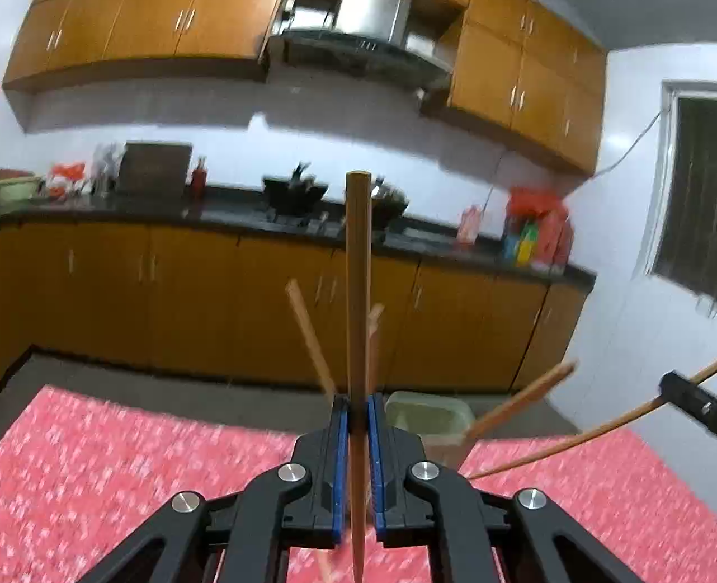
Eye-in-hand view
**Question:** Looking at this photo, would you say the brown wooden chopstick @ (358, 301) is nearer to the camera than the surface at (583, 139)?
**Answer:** Yep

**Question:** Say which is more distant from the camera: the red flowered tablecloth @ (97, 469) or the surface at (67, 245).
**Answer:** The surface at (67, 245)

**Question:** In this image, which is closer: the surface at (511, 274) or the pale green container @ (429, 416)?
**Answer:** The pale green container @ (429, 416)

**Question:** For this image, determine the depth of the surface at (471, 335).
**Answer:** 168.1 centimetres

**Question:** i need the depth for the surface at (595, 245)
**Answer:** 177.4 centimetres

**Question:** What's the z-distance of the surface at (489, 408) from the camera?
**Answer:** 176.2 centimetres

